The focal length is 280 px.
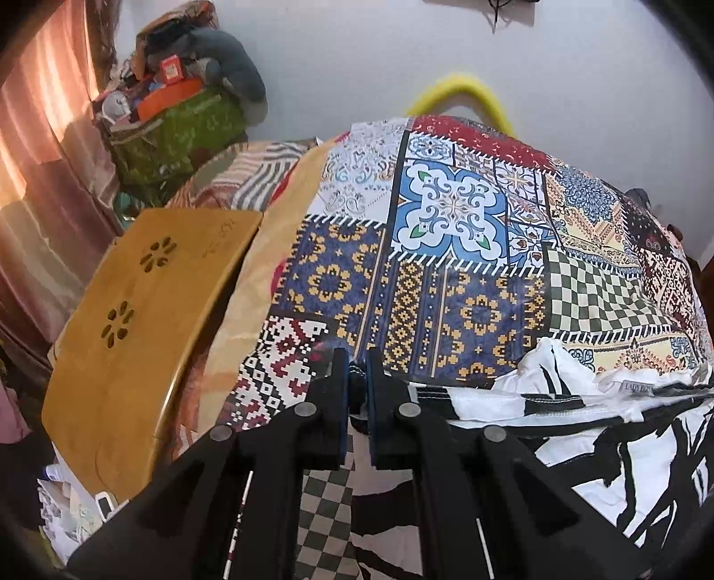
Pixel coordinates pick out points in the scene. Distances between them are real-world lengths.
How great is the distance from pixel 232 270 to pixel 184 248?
114mm

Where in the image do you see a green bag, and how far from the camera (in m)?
(179, 130), 0.743 m

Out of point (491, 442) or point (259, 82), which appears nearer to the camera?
point (491, 442)

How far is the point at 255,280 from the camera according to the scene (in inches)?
11.65

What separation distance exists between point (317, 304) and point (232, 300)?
0.129 m

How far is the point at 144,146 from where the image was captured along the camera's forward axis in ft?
2.498

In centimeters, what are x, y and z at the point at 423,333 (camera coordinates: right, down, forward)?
(6.1, 4.2, 24.9)

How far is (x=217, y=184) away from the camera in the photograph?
0.506 m

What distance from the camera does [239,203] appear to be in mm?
456

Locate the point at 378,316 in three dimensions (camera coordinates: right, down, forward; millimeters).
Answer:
(19, 26, 252)

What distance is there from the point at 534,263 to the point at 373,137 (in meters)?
0.277

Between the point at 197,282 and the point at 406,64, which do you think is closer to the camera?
the point at 197,282

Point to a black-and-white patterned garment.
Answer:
(557, 402)

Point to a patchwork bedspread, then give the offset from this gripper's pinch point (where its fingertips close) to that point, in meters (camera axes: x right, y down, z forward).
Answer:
(451, 276), offset (0.096, -0.046, 0.140)

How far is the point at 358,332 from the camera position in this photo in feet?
0.796

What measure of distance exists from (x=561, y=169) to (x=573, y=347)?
310 mm

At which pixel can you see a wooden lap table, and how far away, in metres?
[143, 321], 0.294 metres

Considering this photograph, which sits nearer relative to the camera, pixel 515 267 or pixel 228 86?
pixel 515 267

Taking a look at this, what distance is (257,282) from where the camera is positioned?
29.4 cm

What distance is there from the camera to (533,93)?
710 mm

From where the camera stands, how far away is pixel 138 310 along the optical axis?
303 mm

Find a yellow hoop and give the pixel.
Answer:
[460,89]
